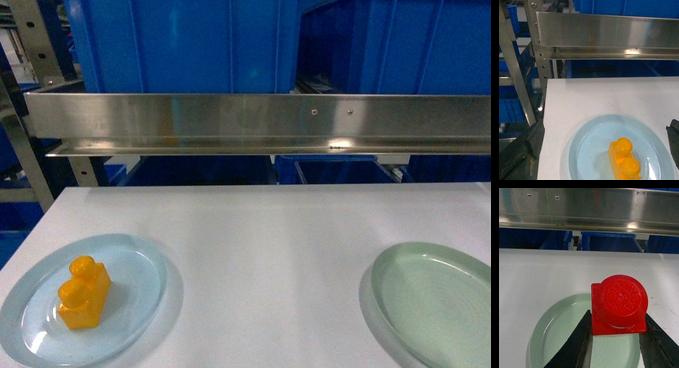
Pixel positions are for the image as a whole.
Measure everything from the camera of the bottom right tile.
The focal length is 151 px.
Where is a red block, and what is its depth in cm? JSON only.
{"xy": [618, 305], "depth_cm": 7.4}
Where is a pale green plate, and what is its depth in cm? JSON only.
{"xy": [551, 334], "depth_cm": 25.9}
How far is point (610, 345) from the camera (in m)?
0.253
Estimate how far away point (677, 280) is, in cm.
38.7
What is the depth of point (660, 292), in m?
0.353
